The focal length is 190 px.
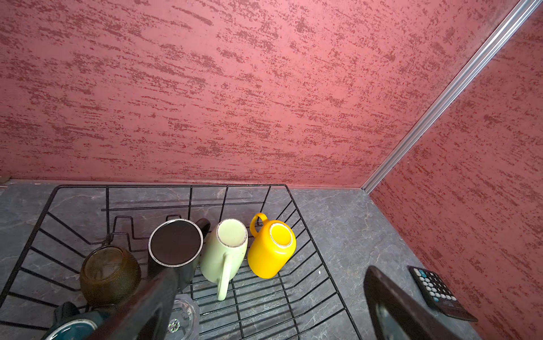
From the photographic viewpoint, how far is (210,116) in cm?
45.9

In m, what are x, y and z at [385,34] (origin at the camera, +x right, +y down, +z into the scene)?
(0.280, -0.302, 0.459)

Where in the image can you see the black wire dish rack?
[188, 189]

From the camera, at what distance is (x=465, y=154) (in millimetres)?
643

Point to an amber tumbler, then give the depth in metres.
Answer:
(111,274), 0.258 metres

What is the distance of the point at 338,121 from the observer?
0.60 m

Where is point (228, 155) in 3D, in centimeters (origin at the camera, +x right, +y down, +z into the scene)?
(-11.9, -3.6, 55.3)

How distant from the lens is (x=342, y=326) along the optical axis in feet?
1.42

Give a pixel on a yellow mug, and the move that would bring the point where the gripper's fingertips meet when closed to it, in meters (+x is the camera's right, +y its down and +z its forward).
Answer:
[272,248], offset (0.005, 0.092, 0.270)

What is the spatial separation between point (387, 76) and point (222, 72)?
18.33 inches

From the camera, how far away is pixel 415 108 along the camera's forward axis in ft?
2.25

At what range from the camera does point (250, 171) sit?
0.63 m

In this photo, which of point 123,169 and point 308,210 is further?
point 308,210

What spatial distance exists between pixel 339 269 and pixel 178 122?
55.8cm

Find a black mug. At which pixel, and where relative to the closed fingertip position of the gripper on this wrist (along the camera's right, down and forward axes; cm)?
[175, 242], offset (-14.9, 6.0, 20.8)

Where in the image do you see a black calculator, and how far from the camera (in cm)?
(437,290), 58.1 cm

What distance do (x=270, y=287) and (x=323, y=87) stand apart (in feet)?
1.57

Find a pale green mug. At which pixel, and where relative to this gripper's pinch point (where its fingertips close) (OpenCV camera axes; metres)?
(226,250), offset (-0.072, 0.079, 0.226)

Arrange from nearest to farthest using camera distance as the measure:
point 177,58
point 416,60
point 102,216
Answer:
point 177,58 < point 102,216 < point 416,60

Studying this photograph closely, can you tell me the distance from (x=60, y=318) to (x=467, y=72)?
1.10 meters

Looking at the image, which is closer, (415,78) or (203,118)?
(203,118)

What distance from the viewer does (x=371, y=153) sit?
787mm

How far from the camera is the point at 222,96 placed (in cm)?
43.6
